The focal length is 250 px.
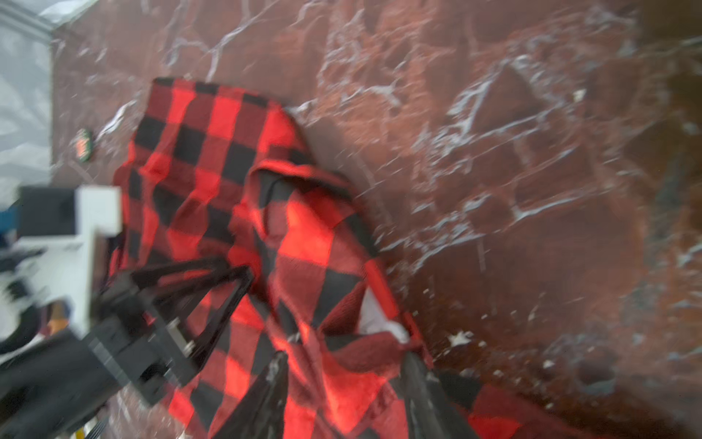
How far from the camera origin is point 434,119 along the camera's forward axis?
0.184 metres

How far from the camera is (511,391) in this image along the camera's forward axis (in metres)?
0.163

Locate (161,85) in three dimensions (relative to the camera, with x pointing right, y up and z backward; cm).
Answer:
(-23.1, 16.2, -31.5)

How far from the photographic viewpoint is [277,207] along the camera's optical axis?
0.192 meters

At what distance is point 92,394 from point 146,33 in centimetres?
40.1

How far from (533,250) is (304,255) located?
15.3 centimetres

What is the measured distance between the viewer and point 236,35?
0.268 meters

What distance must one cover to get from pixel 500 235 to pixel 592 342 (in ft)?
0.246

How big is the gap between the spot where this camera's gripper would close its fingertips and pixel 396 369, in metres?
0.065

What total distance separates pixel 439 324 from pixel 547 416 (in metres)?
0.072

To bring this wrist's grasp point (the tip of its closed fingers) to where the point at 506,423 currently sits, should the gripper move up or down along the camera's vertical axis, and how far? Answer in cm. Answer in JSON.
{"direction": "down", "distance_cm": 5.8}

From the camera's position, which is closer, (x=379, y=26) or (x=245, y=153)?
(x=379, y=26)

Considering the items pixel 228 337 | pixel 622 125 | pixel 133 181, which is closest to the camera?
pixel 622 125

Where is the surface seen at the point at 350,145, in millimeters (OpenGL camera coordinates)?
(7, 61, -212)

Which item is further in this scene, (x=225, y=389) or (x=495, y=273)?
(x=225, y=389)

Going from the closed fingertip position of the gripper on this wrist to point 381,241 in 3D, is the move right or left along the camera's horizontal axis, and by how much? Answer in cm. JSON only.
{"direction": "right", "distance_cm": 3.3}

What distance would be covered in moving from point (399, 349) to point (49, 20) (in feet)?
2.668

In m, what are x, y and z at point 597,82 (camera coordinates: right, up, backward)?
(0.152, 0.078, -0.147)

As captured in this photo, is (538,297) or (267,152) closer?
(538,297)

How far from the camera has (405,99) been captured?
0.634 ft

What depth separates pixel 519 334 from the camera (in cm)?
16.1

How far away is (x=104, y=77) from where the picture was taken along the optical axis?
0.384 meters

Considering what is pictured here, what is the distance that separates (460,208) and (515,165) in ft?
0.138

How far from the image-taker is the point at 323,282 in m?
0.174

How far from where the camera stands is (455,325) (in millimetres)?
176

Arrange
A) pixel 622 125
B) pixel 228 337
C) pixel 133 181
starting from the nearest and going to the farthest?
pixel 622 125 → pixel 228 337 → pixel 133 181

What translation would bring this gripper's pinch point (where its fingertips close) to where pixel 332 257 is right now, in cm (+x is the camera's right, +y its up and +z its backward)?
(-0.6, 2.6, -8.0)
